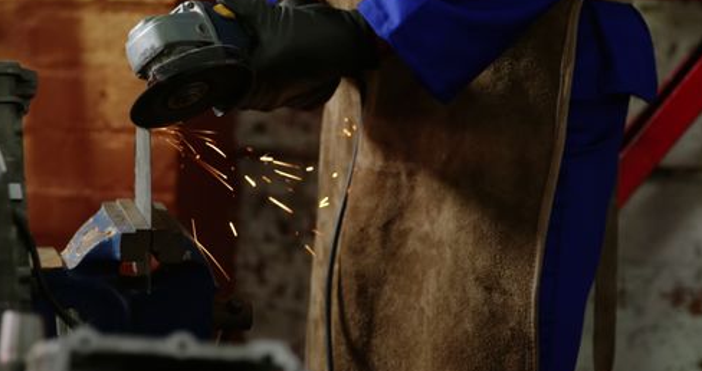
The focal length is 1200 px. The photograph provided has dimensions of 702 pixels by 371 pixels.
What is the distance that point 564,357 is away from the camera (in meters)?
1.31

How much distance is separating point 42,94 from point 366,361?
2.24 feet

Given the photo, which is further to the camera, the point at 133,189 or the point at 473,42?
the point at 133,189

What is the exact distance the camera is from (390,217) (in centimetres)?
134

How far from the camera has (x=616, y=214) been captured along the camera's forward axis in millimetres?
1506

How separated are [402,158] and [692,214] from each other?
913 millimetres

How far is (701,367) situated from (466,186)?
1.00 metres

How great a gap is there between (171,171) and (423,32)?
2.36ft

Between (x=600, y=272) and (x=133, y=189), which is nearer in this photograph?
(x=600, y=272)

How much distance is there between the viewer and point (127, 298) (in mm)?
920

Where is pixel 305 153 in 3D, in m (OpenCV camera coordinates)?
(-0.08, -0.06, 2.05)

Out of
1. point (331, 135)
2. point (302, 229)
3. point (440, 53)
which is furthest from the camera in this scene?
point (302, 229)

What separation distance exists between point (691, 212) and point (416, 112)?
93 centimetres

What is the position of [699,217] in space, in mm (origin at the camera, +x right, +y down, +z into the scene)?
(594, 55, 2056)

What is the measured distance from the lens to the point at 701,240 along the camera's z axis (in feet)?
6.76

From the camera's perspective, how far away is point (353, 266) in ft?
4.48

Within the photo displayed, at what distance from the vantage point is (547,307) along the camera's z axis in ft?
4.19

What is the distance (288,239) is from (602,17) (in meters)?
0.96

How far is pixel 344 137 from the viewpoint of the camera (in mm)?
1402

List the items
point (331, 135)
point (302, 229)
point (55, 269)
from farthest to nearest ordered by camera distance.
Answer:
point (302, 229), point (331, 135), point (55, 269)

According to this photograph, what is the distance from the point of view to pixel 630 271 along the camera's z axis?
2.07m

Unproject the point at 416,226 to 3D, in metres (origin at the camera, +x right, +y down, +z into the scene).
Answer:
(0.07, 0.05, 1.33)

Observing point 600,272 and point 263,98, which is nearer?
point 263,98
